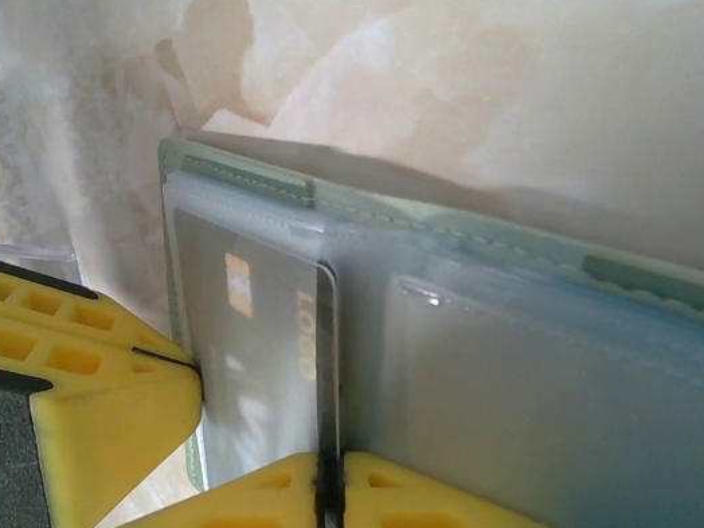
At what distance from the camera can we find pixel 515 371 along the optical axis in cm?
6.8

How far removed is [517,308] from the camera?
0.066 metres

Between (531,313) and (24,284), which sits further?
(24,284)

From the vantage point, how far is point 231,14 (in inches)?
3.97

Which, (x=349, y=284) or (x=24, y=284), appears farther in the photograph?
(x=24, y=284)

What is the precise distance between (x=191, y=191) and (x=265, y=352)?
41mm

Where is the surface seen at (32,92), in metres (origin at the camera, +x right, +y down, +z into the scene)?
(-0.121, -0.065, 0.196)

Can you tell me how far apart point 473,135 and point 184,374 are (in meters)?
0.085

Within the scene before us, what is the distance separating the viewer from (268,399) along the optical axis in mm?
108

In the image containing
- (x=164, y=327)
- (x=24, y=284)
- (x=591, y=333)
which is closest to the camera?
(x=591, y=333)

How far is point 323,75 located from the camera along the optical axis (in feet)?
0.287

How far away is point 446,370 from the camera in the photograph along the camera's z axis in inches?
2.96

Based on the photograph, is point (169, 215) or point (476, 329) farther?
point (169, 215)

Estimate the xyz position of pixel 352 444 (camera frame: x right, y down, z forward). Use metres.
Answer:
(0.000, 0.032, 0.093)

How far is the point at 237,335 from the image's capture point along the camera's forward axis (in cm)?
11.4

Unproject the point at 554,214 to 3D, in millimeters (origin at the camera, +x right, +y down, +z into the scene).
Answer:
(24, -6, 65)

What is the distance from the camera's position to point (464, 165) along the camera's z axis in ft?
0.237

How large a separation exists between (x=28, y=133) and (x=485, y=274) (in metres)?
0.215

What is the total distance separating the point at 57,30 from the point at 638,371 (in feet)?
0.612

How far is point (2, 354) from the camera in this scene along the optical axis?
0.102m

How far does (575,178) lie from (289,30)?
55 millimetres

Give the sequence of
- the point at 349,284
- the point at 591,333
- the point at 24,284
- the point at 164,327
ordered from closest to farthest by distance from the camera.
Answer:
the point at 591,333 → the point at 349,284 → the point at 24,284 → the point at 164,327

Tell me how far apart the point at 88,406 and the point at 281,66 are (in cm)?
7.2
